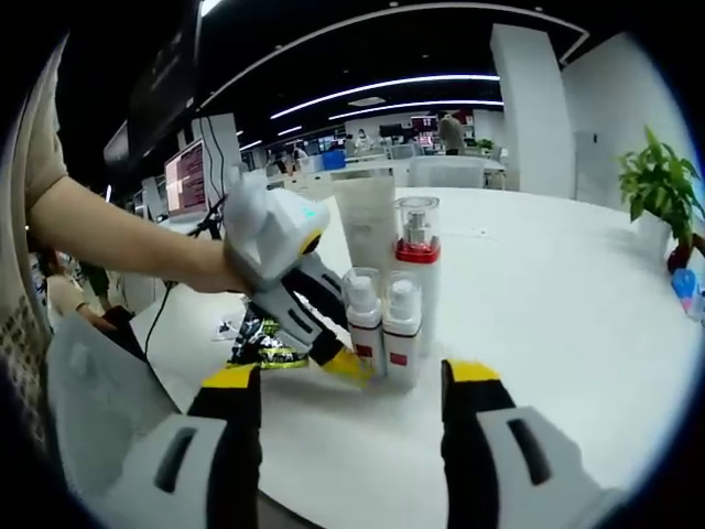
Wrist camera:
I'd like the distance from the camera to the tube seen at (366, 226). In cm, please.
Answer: 20.8 cm
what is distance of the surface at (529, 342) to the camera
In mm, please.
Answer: 206 mm
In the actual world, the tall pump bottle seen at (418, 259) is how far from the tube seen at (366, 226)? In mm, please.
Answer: 56 mm
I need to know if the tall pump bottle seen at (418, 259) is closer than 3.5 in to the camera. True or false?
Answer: false
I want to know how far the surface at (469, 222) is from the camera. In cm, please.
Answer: 56.8 cm
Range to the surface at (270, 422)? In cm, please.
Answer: 18.2 cm
